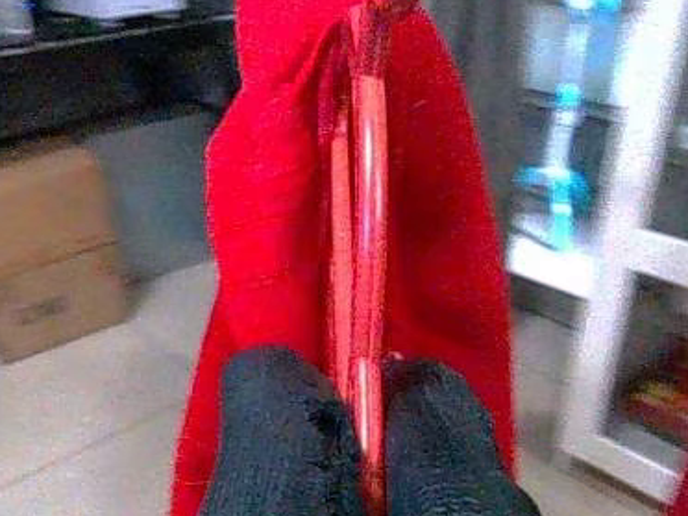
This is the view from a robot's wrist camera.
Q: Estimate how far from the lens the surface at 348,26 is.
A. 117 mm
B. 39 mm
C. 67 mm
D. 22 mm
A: A
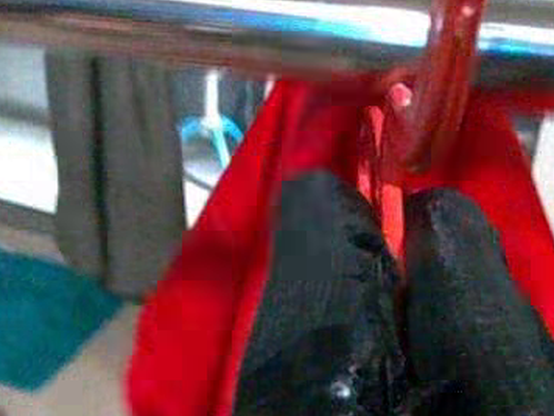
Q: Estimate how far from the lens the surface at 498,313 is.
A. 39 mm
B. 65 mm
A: B
